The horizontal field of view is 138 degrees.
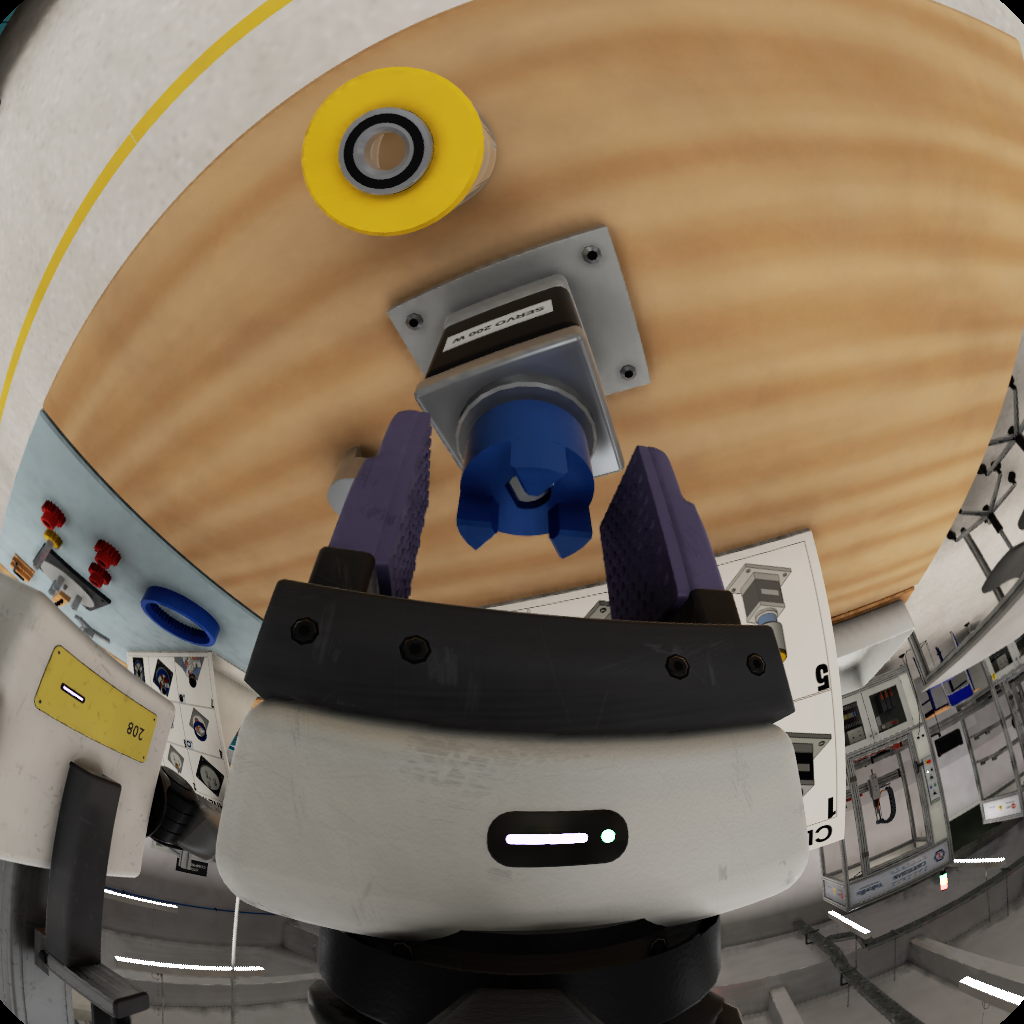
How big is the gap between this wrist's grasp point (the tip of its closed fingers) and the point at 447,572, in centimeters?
24.0

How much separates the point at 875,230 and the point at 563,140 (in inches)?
6.88

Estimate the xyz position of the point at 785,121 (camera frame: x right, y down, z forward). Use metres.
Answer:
(0.126, -0.180, 0.107)

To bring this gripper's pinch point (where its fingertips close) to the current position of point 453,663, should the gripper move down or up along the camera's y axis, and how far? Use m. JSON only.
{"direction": "down", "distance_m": 0.034}

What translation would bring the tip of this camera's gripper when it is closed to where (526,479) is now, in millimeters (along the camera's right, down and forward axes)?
(0, 3, -24)

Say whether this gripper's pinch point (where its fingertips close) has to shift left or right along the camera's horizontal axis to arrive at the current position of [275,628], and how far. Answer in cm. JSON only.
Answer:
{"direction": "left", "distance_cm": 4.1}

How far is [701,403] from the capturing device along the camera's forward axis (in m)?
0.229

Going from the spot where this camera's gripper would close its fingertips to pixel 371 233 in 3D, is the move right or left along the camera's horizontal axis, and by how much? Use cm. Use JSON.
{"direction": "left", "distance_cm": 4.7}

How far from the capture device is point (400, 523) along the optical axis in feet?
0.286

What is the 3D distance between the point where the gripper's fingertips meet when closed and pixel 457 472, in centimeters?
14.9

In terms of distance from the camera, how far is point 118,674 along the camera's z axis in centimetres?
31.3

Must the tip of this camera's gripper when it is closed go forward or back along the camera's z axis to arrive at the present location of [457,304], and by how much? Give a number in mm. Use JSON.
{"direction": "forward", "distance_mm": 54}

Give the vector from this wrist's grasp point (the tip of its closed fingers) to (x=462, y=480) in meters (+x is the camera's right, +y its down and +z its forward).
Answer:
(-0.018, 0.002, -0.007)

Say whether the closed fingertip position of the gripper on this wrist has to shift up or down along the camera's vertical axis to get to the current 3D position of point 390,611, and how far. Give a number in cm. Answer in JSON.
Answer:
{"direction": "down", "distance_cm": 2.7}

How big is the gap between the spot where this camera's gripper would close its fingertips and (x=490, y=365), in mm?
36

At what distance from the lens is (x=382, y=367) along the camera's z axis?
218 millimetres

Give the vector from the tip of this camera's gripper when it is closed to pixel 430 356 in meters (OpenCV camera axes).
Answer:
(-0.046, -0.068, 0.075)

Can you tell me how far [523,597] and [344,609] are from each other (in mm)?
326

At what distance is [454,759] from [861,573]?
0.506 m

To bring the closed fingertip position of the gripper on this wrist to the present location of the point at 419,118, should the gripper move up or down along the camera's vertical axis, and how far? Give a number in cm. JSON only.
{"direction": "up", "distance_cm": 9.6}
